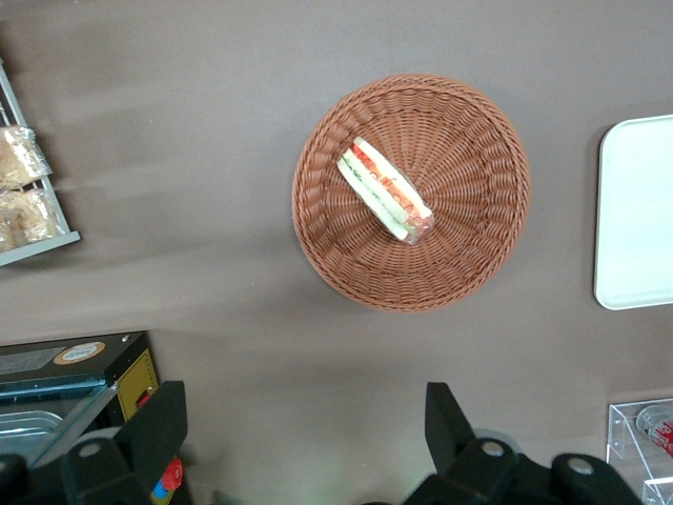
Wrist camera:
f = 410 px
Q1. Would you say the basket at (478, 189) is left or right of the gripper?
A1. Right

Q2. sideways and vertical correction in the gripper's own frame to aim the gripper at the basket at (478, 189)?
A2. Right by 20.0 centimetres, then up by 7.8 centimetres

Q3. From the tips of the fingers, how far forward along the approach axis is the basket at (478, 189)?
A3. 39.4 centimetres

